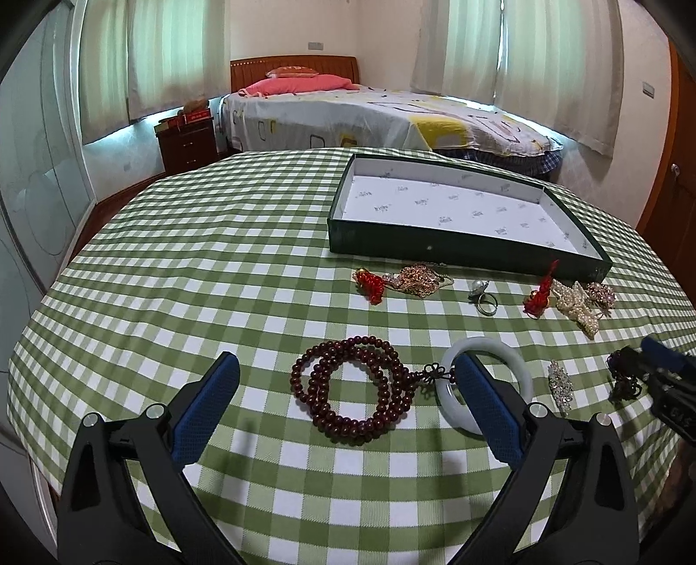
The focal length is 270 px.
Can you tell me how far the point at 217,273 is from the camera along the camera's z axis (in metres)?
0.221

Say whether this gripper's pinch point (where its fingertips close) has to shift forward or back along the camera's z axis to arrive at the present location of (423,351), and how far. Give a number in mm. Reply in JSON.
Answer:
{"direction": "forward", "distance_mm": 38}

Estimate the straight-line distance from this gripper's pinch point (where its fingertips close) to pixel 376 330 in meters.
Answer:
0.055

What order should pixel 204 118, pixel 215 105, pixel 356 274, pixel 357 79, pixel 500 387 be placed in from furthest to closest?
pixel 357 79 > pixel 215 105 > pixel 204 118 > pixel 356 274 > pixel 500 387

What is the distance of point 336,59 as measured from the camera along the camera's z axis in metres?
2.076

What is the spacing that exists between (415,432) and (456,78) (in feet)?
7.220

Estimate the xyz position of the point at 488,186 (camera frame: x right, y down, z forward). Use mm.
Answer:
(224, -151, 370)

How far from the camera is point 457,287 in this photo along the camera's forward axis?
0.214 m

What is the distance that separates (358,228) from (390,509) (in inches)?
7.84

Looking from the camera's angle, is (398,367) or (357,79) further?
(357,79)

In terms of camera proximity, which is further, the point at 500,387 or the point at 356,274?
the point at 356,274

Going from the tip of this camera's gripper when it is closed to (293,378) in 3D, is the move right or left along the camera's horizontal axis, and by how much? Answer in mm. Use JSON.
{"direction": "left", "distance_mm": 32}

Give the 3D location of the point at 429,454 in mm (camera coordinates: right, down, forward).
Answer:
(44, 94, 118)

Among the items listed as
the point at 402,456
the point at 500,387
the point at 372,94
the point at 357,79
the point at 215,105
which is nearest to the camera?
the point at 500,387

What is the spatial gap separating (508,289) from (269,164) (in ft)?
1.421

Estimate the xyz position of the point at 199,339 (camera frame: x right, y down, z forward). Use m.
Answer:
(-0.107, 0.042, 0.169)

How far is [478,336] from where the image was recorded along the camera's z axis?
0.562 feet

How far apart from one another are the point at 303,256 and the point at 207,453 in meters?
0.180

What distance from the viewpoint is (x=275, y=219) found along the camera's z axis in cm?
29.0

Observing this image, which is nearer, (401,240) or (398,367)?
(398,367)

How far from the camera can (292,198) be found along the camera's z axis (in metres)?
0.331

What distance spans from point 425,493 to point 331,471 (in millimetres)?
50

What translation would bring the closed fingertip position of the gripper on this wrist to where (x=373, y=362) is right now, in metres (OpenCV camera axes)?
(0.016, 0.015, 0.028)

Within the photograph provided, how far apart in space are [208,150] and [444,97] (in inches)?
74.34

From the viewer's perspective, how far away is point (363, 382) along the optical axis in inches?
6.01

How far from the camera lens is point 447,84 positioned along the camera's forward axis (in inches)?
60.33

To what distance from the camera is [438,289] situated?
0.699 ft
